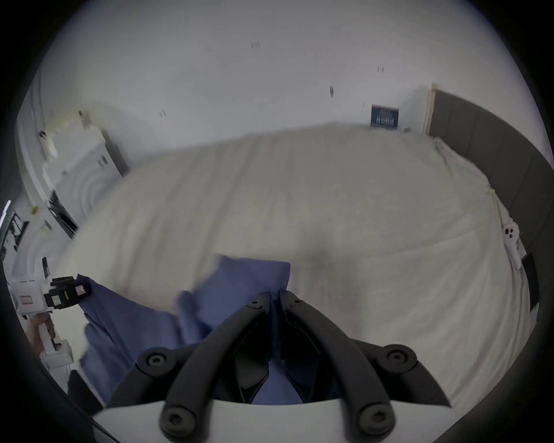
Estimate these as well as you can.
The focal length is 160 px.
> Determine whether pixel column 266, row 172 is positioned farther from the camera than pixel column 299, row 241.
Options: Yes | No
Yes
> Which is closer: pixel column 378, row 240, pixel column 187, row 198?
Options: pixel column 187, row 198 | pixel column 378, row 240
pixel column 378, row 240
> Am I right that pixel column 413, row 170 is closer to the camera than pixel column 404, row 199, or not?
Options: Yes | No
No
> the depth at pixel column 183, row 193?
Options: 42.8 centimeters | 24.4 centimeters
42.8 centimeters
